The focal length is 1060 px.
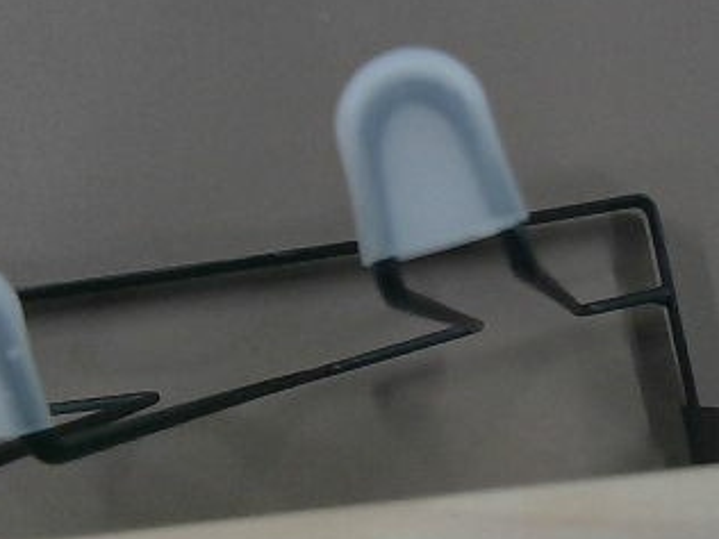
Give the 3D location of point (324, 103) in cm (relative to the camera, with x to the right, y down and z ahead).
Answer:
(-0.9, -4.6, 29.7)

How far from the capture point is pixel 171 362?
0.29 m

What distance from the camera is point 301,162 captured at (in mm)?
296

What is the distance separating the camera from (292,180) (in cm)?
29.6

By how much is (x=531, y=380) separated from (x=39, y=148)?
153mm

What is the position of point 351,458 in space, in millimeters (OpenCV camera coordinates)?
(-2, 50, 280)

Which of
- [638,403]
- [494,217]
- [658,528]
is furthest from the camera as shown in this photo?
[638,403]

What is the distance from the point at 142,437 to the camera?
290 mm

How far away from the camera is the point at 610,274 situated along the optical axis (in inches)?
10.97

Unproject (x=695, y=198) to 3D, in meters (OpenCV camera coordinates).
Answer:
(0.089, -0.019, 0.277)

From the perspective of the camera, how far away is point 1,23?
0.32 metres

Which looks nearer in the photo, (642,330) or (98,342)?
(642,330)

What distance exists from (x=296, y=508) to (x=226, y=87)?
11.8cm

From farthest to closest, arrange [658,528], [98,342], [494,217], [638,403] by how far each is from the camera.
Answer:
[98,342] > [638,403] > [494,217] > [658,528]

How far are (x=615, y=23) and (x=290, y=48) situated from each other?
0.09 metres

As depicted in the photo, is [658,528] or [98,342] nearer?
[658,528]

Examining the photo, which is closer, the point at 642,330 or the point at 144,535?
the point at 144,535

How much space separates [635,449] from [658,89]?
97mm

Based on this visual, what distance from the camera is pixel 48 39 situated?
1.025 feet

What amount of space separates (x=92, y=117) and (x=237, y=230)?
0.05m

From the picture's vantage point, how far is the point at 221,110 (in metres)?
0.30

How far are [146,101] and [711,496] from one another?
0.24m

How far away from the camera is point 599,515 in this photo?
0.323 feet
